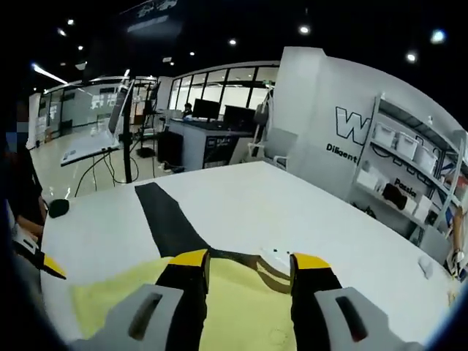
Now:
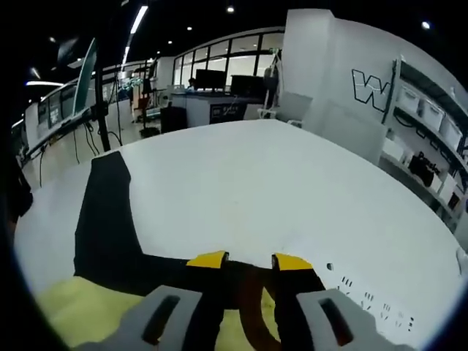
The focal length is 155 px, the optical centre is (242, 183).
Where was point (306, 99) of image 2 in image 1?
[292, 136]
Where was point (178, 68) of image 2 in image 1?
[175, 89]
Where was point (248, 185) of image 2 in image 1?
[248, 214]
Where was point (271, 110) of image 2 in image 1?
[260, 144]
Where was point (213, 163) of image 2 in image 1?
[227, 200]
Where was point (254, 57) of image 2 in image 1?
[248, 89]
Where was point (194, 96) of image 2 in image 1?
[191, 126]
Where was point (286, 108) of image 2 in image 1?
[273, 143]
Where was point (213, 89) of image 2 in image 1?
[208, 119]
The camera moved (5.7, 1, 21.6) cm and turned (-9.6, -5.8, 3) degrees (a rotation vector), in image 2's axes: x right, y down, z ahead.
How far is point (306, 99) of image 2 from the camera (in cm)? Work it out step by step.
Match in image 1: (292, 136)
Lens distortion: too large to triangulate
Depth ≈ 157.3 cm
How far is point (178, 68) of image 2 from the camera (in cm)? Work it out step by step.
Match in image 1: (175, 89)
Lens distortion: too large to triangulate
Depth ≈ 446.9 cm
